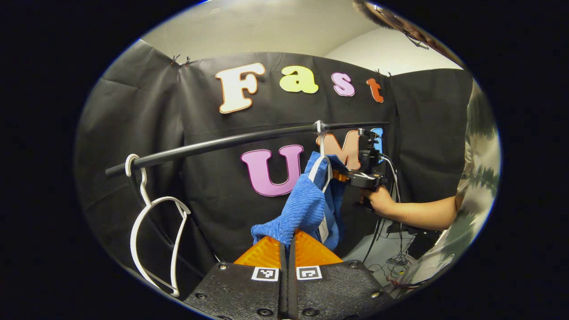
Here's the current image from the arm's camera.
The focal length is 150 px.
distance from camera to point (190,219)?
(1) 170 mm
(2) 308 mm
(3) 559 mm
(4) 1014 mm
(3) 559 mm
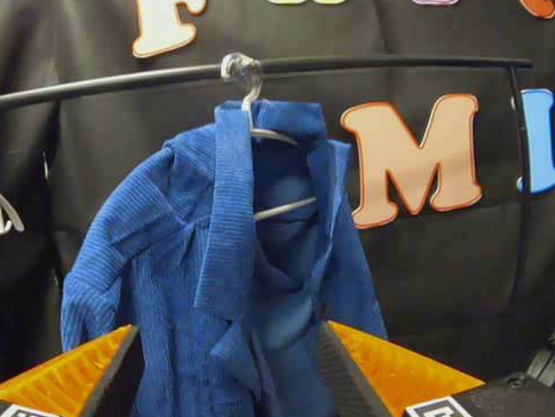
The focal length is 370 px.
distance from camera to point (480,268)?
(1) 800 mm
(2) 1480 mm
(1) 800 mm
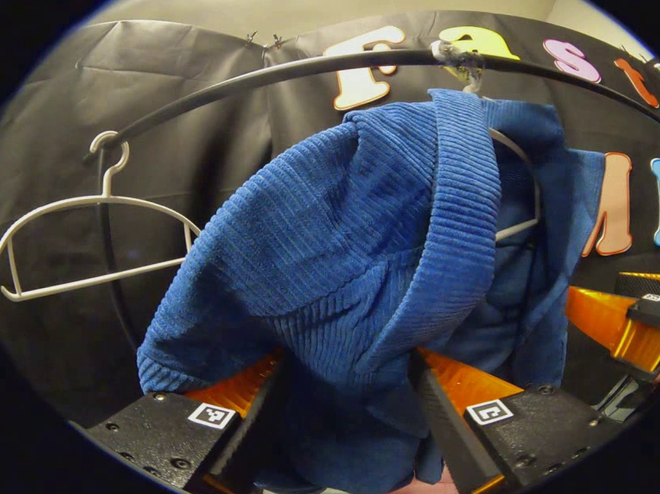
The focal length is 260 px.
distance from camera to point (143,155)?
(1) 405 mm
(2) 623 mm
(1) 405 mm
